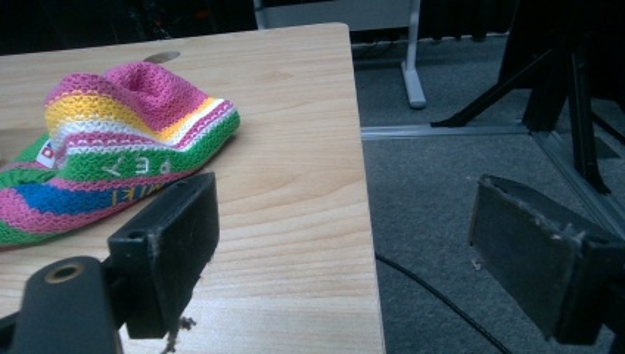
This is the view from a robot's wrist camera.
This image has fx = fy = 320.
<question>Tell me the distance from the camera to the striped hat at [111, 155].</question>
<answer>About 0.17 m</answer>
<question>Compared with pixel [518, 105], is pixel [440, 87] farther from the camera? (yes/no)</question>
<answer>Yes</answer>
<question>whats closer to the camera pixel [429, 68] or pixel [189, 337]</question>
<answer>Pixel [189, 337]</answer>
<question>nearer the camera? pixel [409, 148] or pixel [325, 40]</question>
<answer>Pixel [325, 40]</answer>
